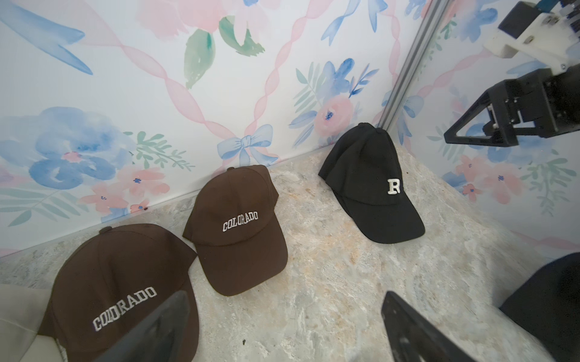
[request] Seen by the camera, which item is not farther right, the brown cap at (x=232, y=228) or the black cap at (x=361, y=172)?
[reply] The brown cap
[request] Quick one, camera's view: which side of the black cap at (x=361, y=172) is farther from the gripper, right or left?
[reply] Right
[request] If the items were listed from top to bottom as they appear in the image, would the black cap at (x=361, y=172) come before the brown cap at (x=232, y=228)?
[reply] Yes
